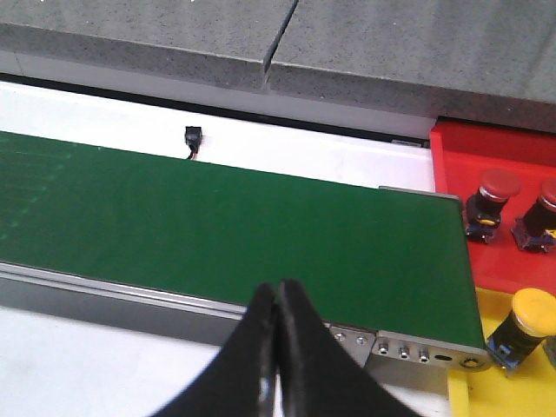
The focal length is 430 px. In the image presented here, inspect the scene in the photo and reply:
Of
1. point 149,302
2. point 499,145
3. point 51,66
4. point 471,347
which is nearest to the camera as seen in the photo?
point 471,347

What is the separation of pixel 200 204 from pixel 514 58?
453 mm

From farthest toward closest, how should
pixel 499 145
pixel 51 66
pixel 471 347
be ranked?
pixel 51 66 > pixel 499 145 > pixel 471 347

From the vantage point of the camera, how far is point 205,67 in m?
0.540

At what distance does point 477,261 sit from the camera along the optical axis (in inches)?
17.05

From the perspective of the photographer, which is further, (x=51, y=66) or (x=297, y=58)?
(x=51, y=66)

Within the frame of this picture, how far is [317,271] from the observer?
1.109 ft

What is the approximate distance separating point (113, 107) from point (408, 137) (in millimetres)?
408

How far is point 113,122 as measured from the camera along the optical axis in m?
0.576

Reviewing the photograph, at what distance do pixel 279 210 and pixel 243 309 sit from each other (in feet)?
0.331

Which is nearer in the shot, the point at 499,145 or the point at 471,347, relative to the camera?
the point at 471,347

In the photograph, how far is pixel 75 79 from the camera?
0.614 metres

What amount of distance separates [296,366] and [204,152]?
485 mm

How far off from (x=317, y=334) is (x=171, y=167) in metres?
0.353

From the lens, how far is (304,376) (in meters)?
0.071

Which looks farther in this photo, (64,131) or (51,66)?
(51,66)

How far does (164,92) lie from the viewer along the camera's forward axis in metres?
0.597

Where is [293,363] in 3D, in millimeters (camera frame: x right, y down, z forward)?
(3, 29, 77)

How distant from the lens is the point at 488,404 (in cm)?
33.8

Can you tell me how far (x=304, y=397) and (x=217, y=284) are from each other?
268mm

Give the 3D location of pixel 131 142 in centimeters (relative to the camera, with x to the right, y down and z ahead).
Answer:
(-18.4, -7.2, 55.0)

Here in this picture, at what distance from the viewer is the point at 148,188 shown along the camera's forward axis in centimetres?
39.4

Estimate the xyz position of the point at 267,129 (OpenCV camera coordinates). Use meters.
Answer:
(-0.011, -0.095, 0.583)
